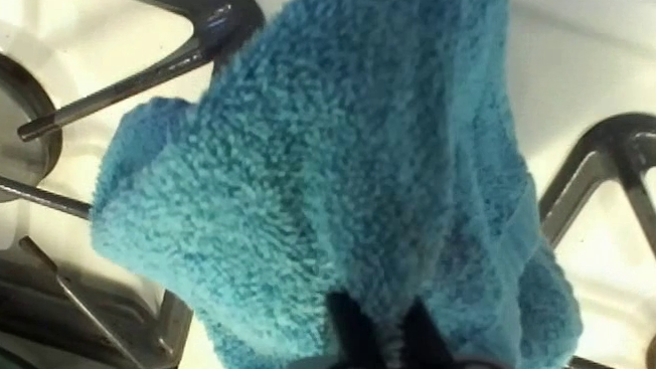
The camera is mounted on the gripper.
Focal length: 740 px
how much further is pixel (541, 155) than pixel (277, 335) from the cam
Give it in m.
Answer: approximately 0.168 m
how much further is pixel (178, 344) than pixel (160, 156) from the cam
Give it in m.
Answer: approximately 0.263 m
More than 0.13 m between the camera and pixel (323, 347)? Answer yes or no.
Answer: yes
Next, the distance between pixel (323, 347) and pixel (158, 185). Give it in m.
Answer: approximately 0.051 m
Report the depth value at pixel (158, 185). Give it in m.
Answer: approximately 0.162 m
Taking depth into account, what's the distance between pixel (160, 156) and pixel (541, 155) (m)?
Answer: approximately 0.210 m
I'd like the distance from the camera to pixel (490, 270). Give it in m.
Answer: approximately 0.175 m
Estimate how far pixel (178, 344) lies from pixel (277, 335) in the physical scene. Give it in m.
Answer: approximately 0.283 m
